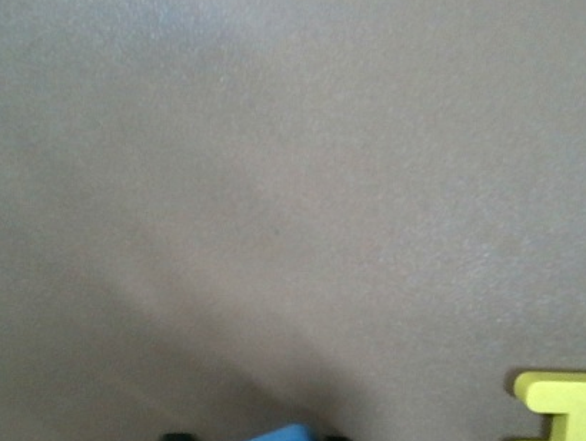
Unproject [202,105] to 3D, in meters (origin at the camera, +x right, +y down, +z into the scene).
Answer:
(-0.023, -0.028, 0.142)

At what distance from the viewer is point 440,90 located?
14.1 cm

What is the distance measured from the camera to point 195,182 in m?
0.143

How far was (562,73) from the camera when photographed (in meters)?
0.141

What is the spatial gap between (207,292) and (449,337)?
0.215 feet

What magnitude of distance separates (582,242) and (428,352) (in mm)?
49

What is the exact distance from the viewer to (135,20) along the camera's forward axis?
14.0cm

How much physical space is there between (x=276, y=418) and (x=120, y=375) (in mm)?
44

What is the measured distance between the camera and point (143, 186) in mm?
143

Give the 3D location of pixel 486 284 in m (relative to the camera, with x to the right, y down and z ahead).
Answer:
(0.051, 0.017, 0.145)

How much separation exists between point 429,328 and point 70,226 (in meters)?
0.098

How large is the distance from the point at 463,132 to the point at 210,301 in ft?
0.256

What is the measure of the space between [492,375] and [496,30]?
0.291 feet

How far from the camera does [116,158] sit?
0.143 meters

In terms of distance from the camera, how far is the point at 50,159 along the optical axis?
0.143 m

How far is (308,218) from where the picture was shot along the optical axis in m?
0.144

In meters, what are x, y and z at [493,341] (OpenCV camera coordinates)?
(0.054, 0.033, 0.147)

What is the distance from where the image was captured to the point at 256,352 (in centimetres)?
14.7
